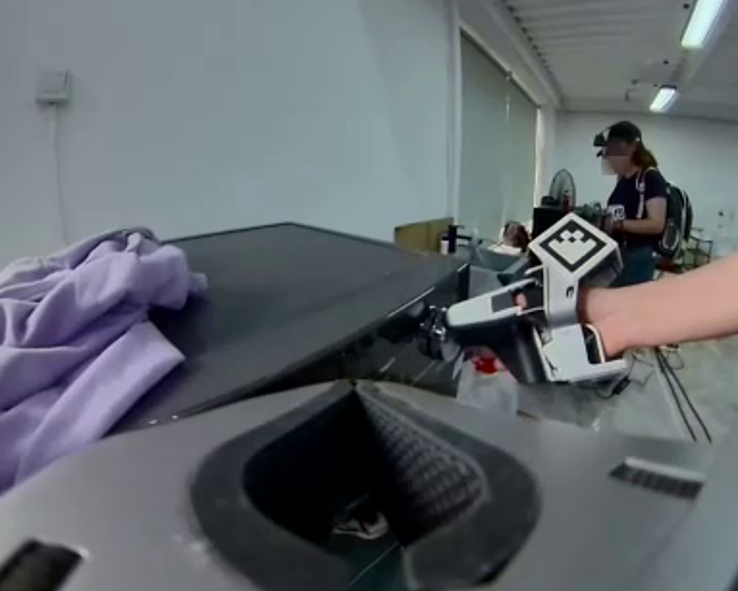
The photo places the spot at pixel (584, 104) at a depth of 129.2 inches.
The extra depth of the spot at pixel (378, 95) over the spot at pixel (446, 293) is 29.7 inches.
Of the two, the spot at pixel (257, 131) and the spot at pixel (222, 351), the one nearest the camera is the spot at pixel (222, 351).
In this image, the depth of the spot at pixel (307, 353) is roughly 7.9 inches.
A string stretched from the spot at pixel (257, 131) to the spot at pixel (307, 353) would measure 33.7 inches.
